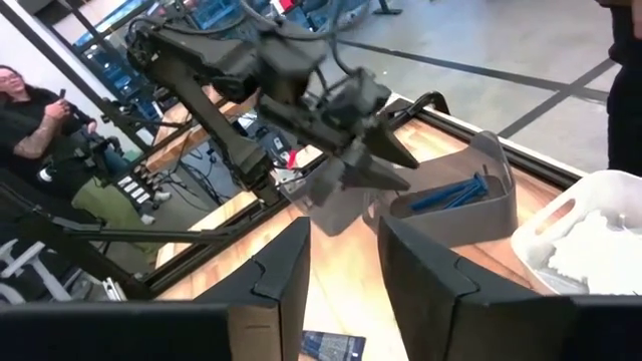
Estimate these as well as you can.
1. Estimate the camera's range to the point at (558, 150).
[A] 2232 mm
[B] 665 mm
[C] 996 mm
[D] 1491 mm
[D] 1491 mm
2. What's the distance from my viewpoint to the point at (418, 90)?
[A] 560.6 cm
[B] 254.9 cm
[B] 254.9 cm
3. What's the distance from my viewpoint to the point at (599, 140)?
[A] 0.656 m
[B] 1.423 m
[B] 1.423 m
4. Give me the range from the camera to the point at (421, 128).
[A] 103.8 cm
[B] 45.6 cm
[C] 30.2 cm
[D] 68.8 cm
[D] 68.8 cm
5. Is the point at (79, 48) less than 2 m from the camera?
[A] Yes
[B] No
[B] No
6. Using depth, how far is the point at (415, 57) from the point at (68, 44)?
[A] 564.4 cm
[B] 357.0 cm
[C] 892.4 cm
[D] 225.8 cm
[B] 357.0 cm
